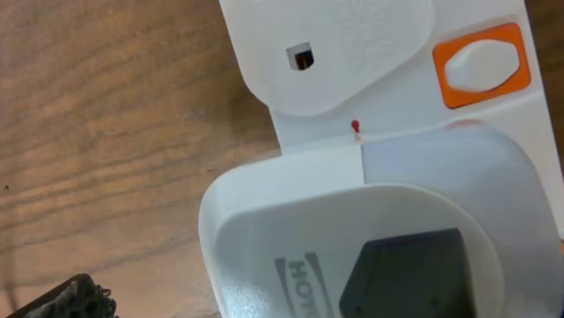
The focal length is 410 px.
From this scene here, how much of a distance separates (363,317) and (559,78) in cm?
9.8

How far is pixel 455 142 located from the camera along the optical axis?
0.239 feet

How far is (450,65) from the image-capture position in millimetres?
92

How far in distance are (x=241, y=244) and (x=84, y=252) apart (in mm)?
115

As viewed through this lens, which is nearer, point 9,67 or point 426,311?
point 426,311

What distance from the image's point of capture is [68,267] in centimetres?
17.2

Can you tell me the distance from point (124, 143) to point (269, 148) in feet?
0.183

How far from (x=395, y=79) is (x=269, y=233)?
0.152ft

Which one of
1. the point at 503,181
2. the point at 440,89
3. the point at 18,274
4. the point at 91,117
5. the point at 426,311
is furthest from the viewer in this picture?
the point at 18,274

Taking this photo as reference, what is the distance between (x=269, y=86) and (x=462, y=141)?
0.048 m

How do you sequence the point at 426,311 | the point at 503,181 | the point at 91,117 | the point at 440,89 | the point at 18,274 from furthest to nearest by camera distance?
the point at 18,274 > the point at 91,117 > the point at 440,89 > the point at 503,181 > the point at 426,311

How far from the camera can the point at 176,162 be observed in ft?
0.481

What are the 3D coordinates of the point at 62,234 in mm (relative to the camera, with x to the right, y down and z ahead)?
(-90, 31, 169)

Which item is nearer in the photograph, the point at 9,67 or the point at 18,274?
the point at 9,67

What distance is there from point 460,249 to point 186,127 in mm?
105

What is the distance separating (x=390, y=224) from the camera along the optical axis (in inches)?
2.75

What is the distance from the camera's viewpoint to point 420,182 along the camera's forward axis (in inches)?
2.71

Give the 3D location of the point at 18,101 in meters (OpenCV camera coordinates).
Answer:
(-0.104, -0.023, 0.161)

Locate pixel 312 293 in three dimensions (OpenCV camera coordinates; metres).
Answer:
(0.006, 0.025, 0.077)

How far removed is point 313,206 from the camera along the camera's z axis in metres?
0.074

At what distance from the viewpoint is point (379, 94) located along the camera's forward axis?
96 mm

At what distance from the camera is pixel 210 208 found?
86mm

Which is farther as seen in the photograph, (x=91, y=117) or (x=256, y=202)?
(x=91, y=117)
